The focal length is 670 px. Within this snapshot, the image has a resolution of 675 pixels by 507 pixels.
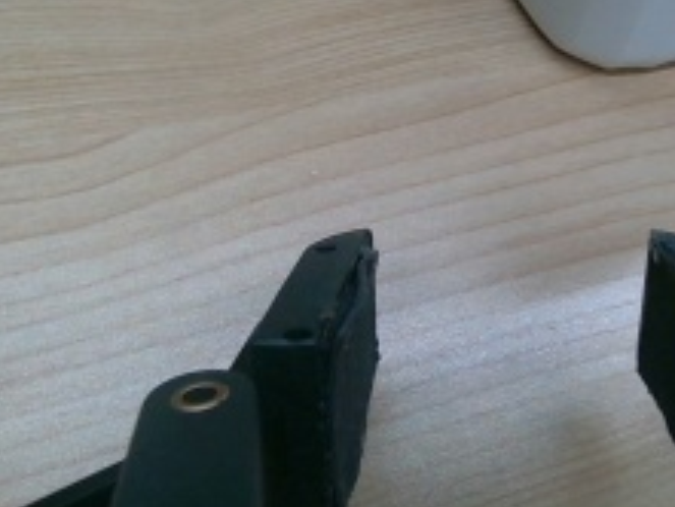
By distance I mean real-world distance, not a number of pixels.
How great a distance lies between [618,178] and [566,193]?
0.043ft

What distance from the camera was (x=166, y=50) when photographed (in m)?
0.162

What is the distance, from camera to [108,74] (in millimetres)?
159

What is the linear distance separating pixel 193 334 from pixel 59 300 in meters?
0.025

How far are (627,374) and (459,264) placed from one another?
0.124 ft

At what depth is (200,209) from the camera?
0.138m

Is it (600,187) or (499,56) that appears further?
(499,56)

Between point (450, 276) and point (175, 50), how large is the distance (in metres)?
0.086

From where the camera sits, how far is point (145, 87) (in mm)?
156

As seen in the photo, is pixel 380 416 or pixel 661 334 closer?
pixel 661 334

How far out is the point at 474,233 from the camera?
5.20 inches

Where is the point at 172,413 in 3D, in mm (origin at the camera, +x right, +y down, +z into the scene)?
(-16, 16, 68)

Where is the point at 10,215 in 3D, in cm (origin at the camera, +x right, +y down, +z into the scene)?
(-6.2, -0.7, 13.9)

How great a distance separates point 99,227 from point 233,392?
0.252ft

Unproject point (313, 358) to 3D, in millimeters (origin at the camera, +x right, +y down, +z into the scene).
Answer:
(-2, 11, 73)

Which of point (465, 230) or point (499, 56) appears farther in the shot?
point (499, 56)

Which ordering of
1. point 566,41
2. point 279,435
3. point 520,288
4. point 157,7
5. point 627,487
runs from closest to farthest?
point 279,435, point 627,487, point 520,288, point 566,41, point 157,7

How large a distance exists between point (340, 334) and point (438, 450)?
41 millimetres

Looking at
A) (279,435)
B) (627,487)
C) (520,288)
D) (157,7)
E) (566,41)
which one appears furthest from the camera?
(157,7)

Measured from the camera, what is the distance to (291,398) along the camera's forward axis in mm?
75

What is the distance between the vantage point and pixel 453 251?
0.427ft

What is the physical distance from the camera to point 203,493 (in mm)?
58

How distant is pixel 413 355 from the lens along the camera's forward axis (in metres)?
0.119
